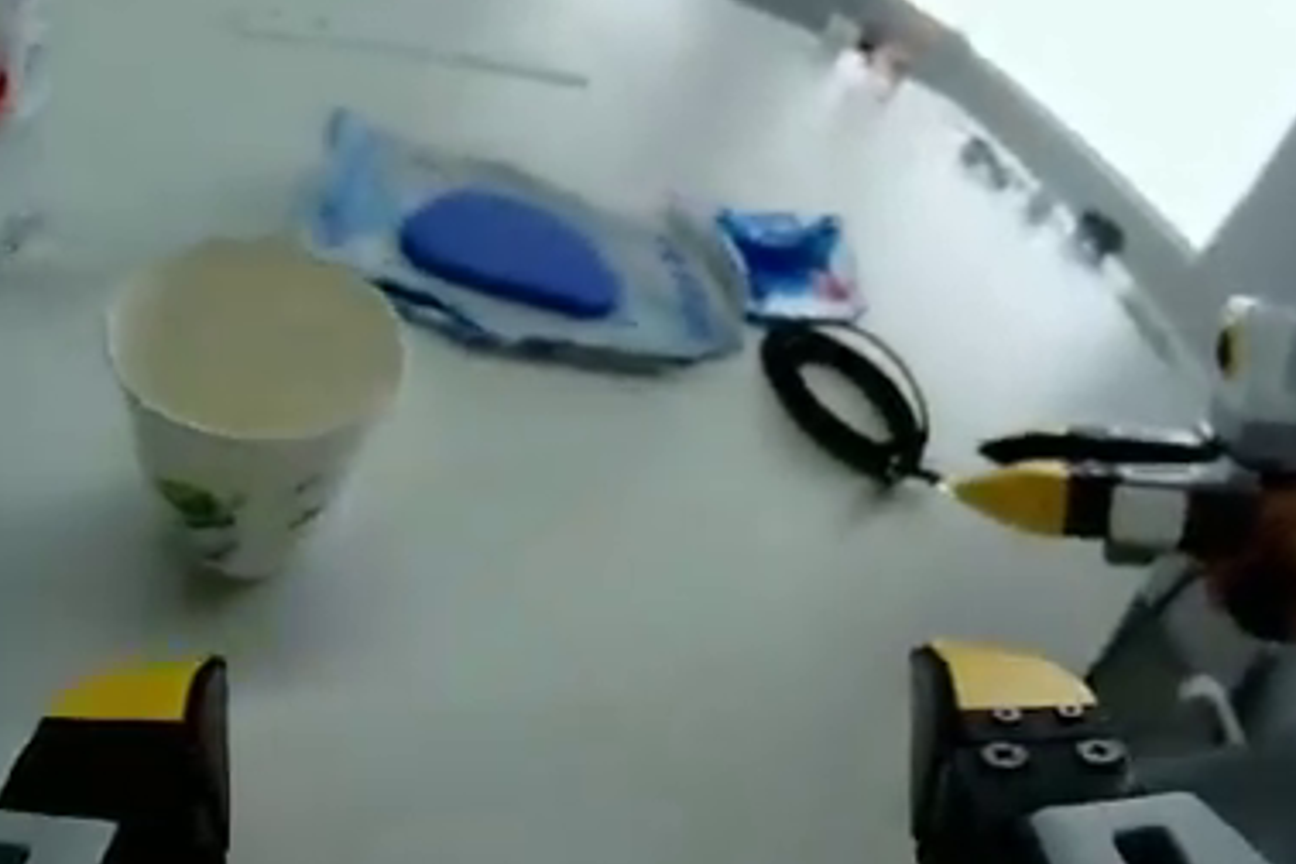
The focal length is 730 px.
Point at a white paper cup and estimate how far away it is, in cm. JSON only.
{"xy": [252, 348], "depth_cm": 19.1}
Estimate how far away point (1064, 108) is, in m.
1.890
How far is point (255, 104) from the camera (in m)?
0.376
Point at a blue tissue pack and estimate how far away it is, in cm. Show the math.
Location: (488, 255)
Edge pixels: (306, 198), (742, 322)
Span in pixels = sqrt((742 - 306)**2 + (322 - 198)**2) = 453 px
Real span ~ 21.5 cm
Depth = focal length * real span / span in pixels = 730 * 21.5 / 453 = 34.6 cm
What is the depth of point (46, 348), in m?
0.218
